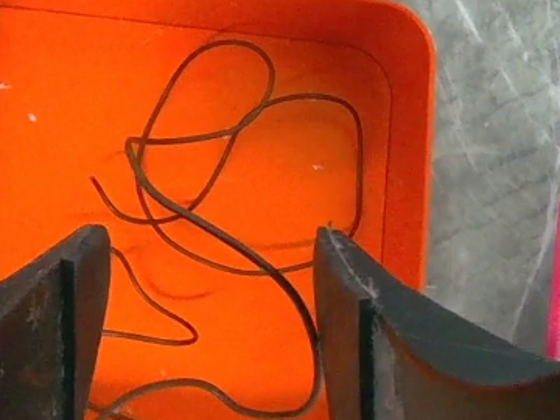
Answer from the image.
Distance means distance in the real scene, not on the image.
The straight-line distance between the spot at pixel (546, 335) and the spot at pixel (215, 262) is 0.140 meters.
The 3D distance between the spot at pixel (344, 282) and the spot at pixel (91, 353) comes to 0.053 meters.
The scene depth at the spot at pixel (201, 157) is 0.272 meters.
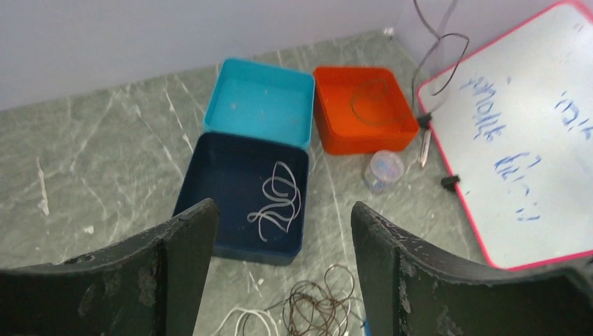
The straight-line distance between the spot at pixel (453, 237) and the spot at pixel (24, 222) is 0.679 meters.
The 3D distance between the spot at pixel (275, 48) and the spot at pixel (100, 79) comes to 0.369 meters.
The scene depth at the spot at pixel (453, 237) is 0.539 meters.
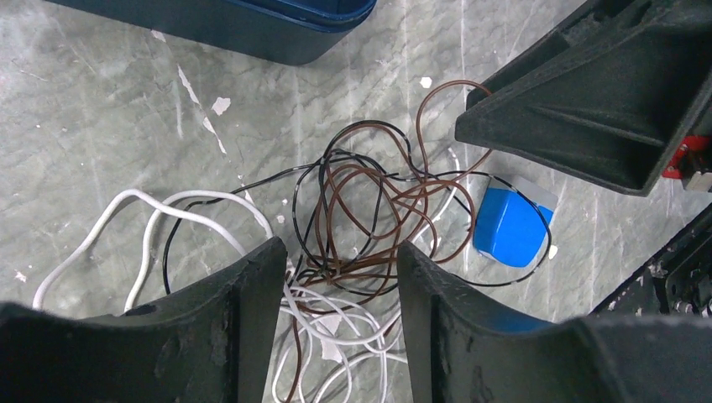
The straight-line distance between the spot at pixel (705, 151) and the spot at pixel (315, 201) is 0.158 meters.
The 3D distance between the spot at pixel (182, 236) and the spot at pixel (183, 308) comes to 0.097 meters.
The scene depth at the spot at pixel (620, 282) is 0.305 meters.
